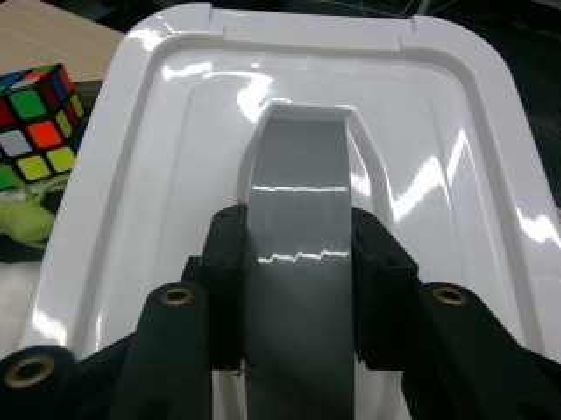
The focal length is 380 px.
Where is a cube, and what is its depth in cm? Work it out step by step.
Pixel: (13, 118)
Edge pixels: (0, 76), (29, 181)
Size in the image = √((29 - 0)² + (181 - 76)²) = 109 px
True size ≈ 6.3 cm
Depth = focal length · true size / size in the image = 380 · 6.3 / 109 = 22.0 cm
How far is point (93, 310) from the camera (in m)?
0.104
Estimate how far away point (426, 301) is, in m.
0.066
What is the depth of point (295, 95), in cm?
15.7
